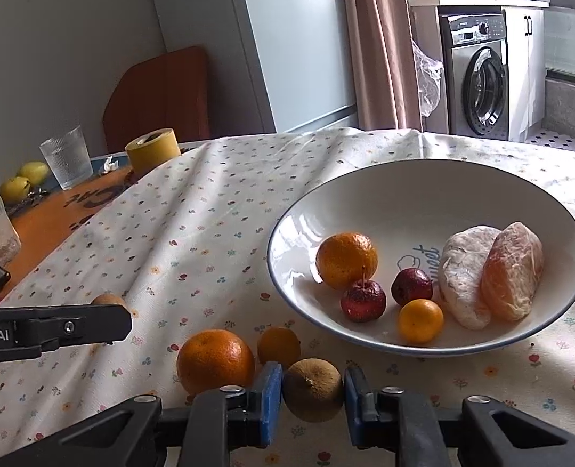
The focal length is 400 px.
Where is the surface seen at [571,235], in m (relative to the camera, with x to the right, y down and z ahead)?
(0.180, -0.004, 0.206)

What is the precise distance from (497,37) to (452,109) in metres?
0.55

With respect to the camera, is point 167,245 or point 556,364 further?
point 167,245

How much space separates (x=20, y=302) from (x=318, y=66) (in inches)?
39.19

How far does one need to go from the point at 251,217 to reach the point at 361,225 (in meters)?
0.11

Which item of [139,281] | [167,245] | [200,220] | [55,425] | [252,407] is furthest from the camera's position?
[200,220]

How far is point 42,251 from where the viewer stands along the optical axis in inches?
17.72

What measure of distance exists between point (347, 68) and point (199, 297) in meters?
1.06

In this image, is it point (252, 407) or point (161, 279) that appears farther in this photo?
point (161, 279)

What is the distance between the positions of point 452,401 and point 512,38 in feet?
7.15

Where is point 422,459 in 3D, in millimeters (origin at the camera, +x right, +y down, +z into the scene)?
(24, 40, 59)

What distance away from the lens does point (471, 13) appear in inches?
55.90

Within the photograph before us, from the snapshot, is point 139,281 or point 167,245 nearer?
point 139,281

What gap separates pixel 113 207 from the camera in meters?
0.47

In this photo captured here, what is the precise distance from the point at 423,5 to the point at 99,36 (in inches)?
46.64

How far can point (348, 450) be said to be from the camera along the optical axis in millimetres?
167

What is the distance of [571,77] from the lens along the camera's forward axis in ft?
6.63

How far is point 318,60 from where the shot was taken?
108.2 centimetres

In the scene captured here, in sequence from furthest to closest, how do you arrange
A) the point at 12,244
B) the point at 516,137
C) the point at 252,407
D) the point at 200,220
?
1. the point at 516,137
2. the point at 12,244
3. the point at 200,220
4. the point at 252,407

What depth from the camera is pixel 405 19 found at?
1114mm

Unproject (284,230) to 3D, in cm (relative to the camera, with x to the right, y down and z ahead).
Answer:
(-0.2, -0.2, 27.8)

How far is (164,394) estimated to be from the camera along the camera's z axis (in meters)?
0.22

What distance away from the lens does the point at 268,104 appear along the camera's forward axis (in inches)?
40.54
